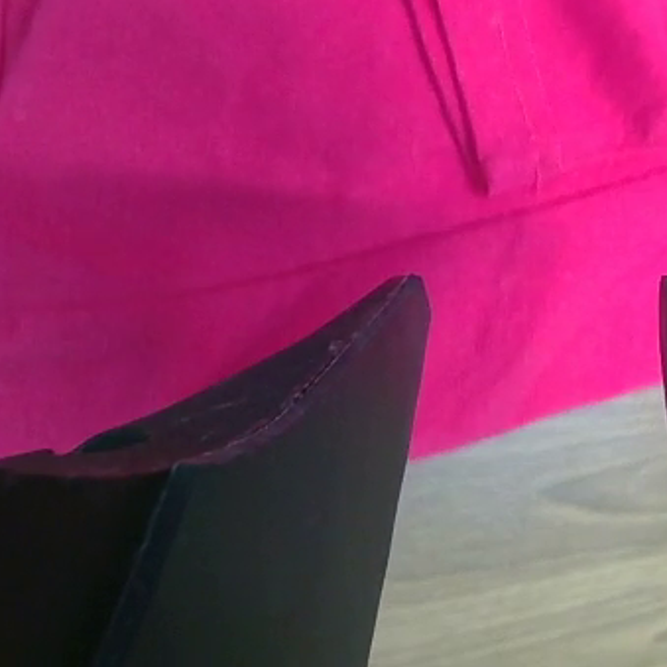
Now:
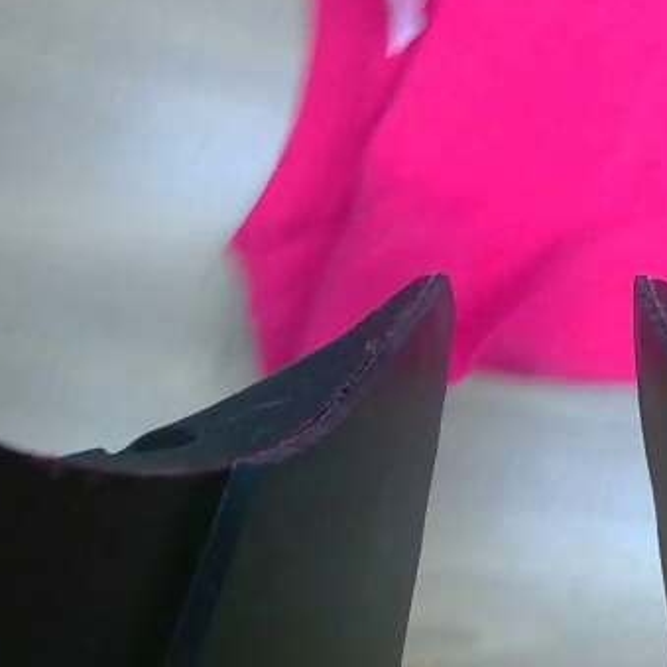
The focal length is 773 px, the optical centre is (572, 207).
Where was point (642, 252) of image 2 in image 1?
[446, 276]
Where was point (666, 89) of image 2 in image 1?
[481, 40]
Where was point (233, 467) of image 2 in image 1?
on the gripper
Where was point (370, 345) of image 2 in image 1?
on the gripper
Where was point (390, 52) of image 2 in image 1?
out of view
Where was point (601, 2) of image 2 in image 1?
out of view
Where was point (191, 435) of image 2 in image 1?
on the gripper
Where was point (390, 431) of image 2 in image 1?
on the gripper
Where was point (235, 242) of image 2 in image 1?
out of view
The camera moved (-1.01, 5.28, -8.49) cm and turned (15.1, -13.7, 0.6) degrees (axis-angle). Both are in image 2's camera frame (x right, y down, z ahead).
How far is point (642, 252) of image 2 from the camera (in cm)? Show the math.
In image 1: (446, 276)
Lens distortion: small
Without the rotation = (446, 276) rotated by (-15.1, 13.7, -0.6) degrees = (633, 491)
Disparity in y = 491 - 252 = 239 px
Pixels from centre = 491 - 207 = 284 px
Depth = (focal length * move down - pixels from centre * move ahead) / disparity = (773 * 5.28 - 284 * (-8.49)) / 239 = (4081.44 - (-2411.16)) / 239 = 6492.6 / 239 = 27.2 cm
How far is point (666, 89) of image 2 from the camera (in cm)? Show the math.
In image 1: (481, 40)
Lens distortion: small
Without the rotation = (481, 40) rotated by (-15.1, 13.7, -0.6) degrees = (667, 247)
Disparity in y = 247 - 89 = 158 px
Pixels from centre = 247 - 207 = 40 px
Depth = (focal length * move down - pixels from centre * move ahead) / disparity = (773 * 5.28 - 40 * (-8.49)) / 158 = (4081.44 - (-339.6)) / 158 = 4421.04 / 158 = 28.0 cm
